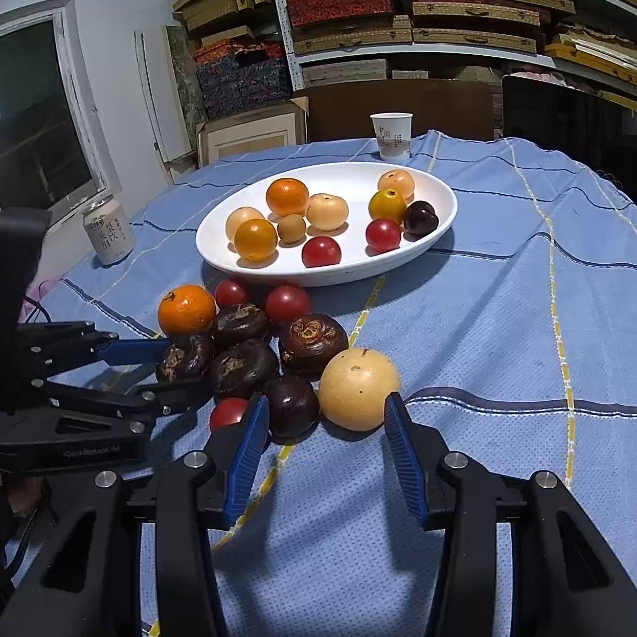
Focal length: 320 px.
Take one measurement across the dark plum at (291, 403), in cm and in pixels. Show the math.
Physical size ≈ 3.4 cm
Edges: (286, 374), (298, 438)
Apparent size = sqrt((298 - 286)^2 + (438 - 374)^2) = 65 px
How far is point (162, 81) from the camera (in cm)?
110.4
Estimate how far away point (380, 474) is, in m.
0.130
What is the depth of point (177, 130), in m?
1.327
